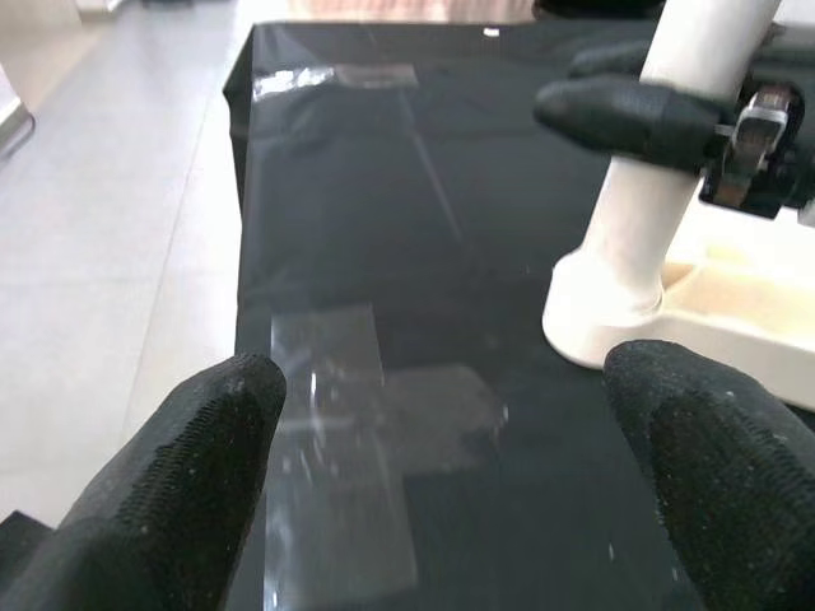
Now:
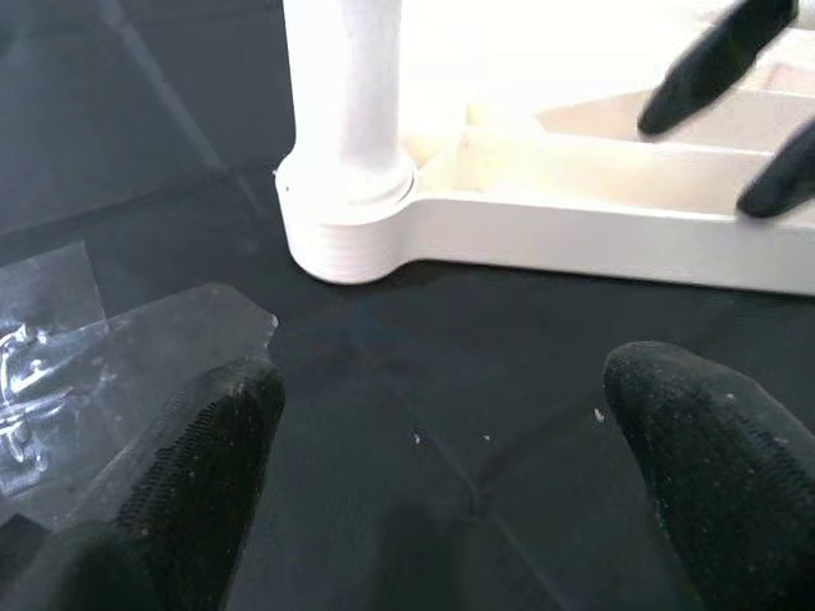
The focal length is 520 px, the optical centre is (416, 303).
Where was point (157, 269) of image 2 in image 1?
[422, 342]
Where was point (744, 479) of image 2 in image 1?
on the gripper
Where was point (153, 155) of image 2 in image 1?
[427, 246]
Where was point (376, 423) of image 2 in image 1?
[581, 525]
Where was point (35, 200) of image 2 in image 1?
[342, 264]
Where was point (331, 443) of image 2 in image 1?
[543, 529]
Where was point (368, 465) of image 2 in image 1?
[571, 558]
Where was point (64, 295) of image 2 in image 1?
[356, 345]
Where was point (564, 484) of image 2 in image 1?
out of view
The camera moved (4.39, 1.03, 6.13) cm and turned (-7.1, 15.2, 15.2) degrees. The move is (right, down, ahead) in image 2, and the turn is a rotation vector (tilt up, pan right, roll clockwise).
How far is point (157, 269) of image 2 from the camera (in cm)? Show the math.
Same point in image 1: (422, 342)
Lens distortion: small
Corrected for the turn = (422, 342) rotated by (7.1, -15.2, -15.2) degrees = (285, 294)
Disparity in x = 285 - 157 = 128 px
Pixels from centre = 285 - 416 = -131 px
Depth = (focal length × move right - pixels from centre × move ahead) / disparity = (520 × 4.39 - (-131) × 6.13) / 128 = (2282.8 - (-803.03)) / 128 = 3085.83 / 128 = 24.1 cm
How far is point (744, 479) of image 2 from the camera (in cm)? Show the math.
Same point in image 1: it moves with the camera, so can't triangulate
Depth by eye ≈ 6.5 cm
